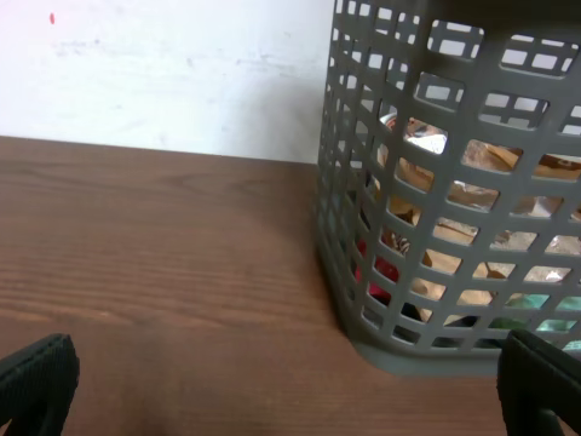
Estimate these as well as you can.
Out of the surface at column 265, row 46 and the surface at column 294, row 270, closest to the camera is the surface at column 294, row 270.
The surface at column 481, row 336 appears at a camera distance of 27.7 cm.
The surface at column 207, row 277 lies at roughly 36.8 cm from the camera.
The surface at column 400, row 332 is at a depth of 28.7 cm.
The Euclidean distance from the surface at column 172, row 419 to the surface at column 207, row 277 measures 14.2 cm.
